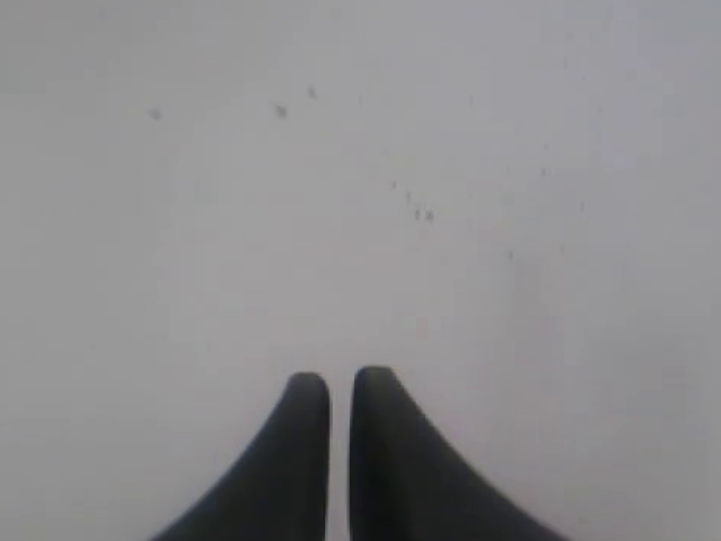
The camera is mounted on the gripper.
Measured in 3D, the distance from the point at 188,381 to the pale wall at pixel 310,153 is 20.8 centimetres.
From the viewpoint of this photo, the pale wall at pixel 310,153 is 58.3 centimetres away.
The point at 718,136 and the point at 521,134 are 15.1 centimetres apart.
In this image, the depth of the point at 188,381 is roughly 61.1 centimetres.
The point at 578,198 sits 59.9 centimetres from the camera.
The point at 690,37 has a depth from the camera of 58.0 centimetres.
